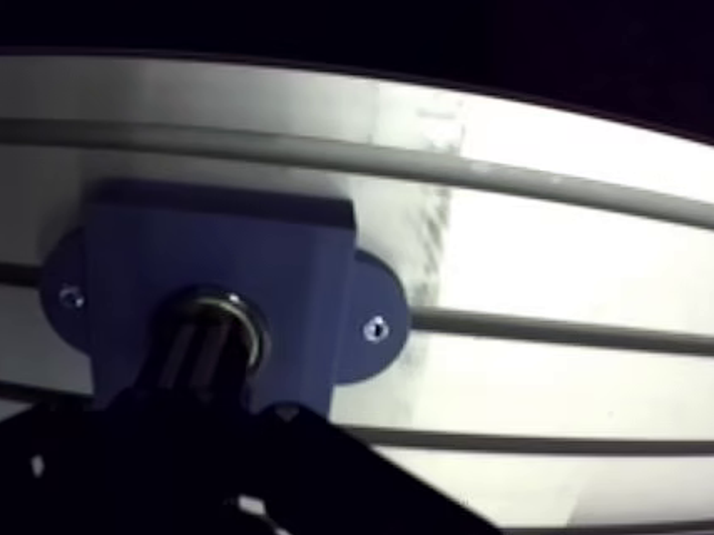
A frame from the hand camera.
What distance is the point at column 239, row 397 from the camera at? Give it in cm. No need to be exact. 15 cm
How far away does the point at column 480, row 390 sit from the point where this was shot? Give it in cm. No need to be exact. 22 cm
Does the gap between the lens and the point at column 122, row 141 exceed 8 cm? yes
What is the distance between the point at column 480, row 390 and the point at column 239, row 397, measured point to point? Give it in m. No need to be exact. 0.10 m
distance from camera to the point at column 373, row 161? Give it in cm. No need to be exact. 19 cm
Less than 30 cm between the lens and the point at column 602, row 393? yes
